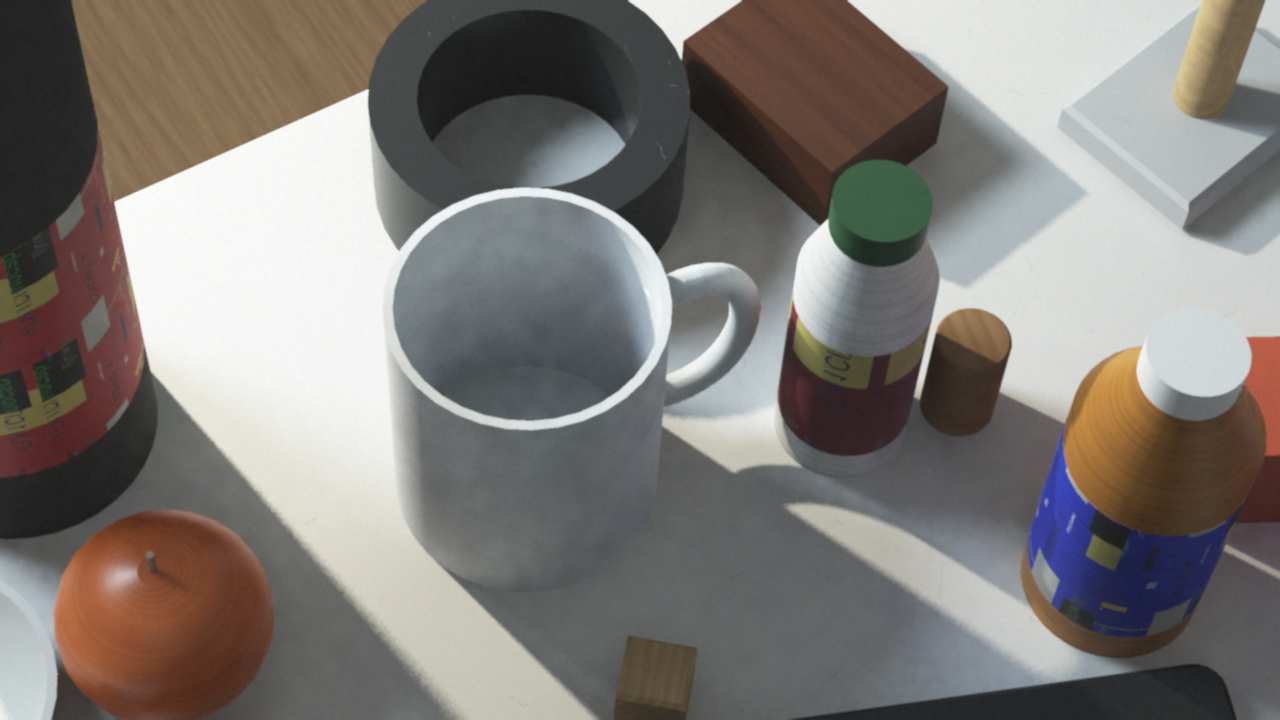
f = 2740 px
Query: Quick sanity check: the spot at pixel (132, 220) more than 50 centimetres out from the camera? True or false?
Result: True
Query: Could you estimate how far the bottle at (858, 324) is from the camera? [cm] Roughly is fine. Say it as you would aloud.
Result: Eighty-three centimetres
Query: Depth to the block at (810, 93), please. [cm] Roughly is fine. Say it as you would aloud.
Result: Ninety-five centimetres
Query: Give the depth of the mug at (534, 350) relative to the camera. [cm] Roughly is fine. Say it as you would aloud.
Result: Ninety-one centimetres
